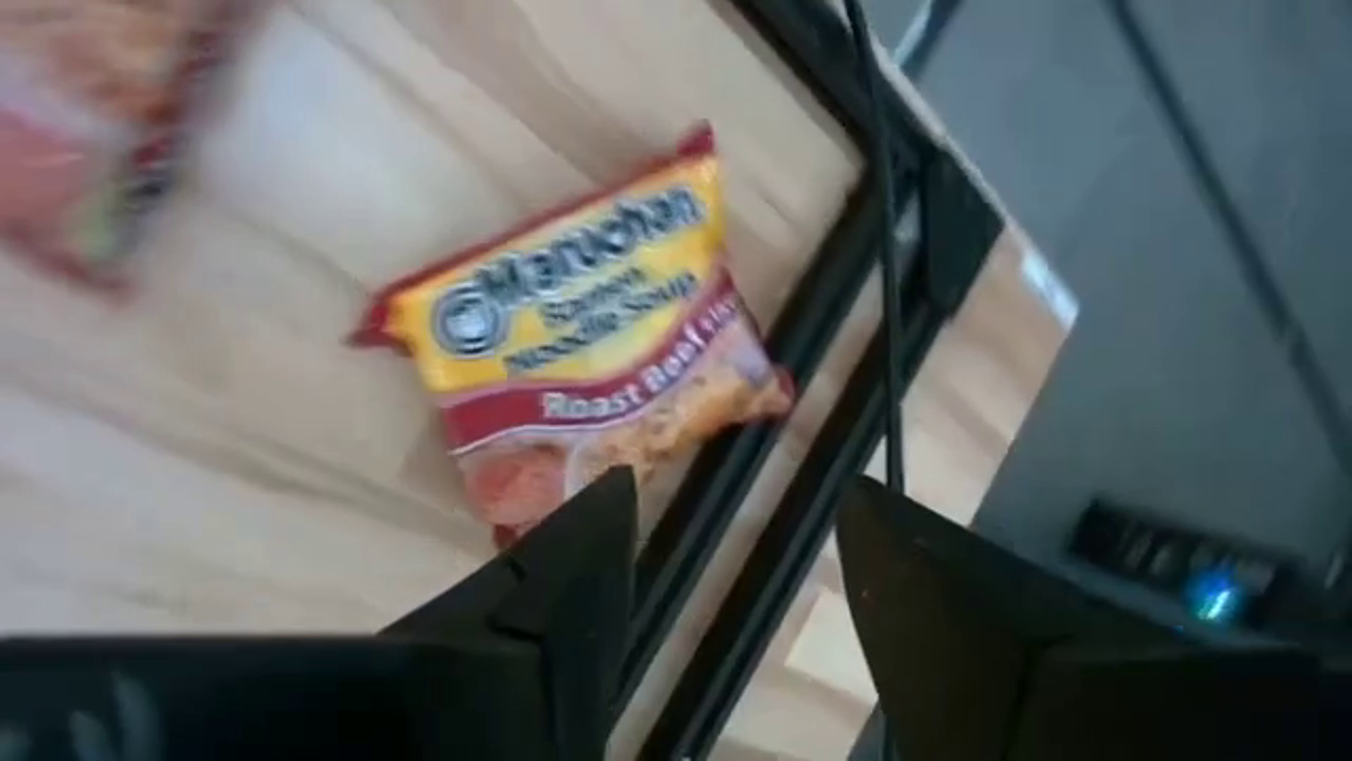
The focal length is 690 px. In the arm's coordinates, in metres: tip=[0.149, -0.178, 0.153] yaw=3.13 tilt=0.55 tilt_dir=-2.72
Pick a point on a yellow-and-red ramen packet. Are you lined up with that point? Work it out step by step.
Yellow-and-red ramen packet: pixel (581, 349)
Where the gripper would land: (509, 394)
Error right in the image ~ 0.023 m
Error up in the image ~ 0.013 m
Image right, in the arm's axes = (cos(yaw), sin(yaw)) = (cos(3.13), sin(3.13)) = (-1.000, 0.012)
Image up, in the arm's axes = (-sin(yaw), cos(yaw)) = (-0.012, -1.000)
Move = error right * image right + error up * image up = 0.023 * (-1.000, 0.012) + 0.013 * (-0.012, -1.000) = (-0.023, -0.013) m
New position = tip + move = (0.149, -0.178) + (-0.023, -0.013) = (0.126, -0.191) m
Distance to move = sqrt((-0.023)**2 + (-0.013)**2) = 0.026 m
Lined up (within 0.02 m)? 0.026 >= 0.02, so no
